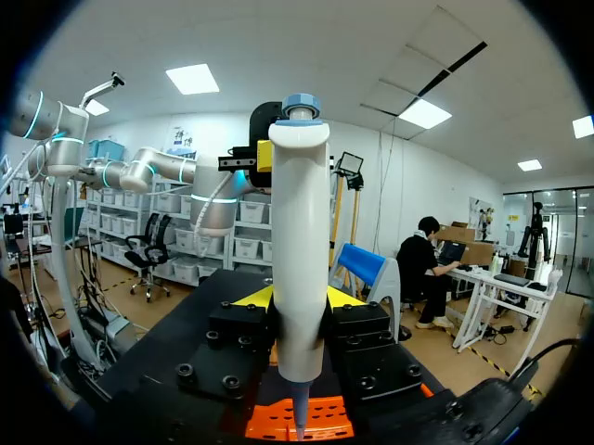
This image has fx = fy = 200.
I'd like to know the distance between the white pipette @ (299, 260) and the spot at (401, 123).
316 cm
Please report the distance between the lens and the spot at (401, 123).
244 cm
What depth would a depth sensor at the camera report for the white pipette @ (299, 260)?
7 cm
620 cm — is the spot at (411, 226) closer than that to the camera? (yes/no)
yes
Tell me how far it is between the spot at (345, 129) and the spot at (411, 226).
192 cm
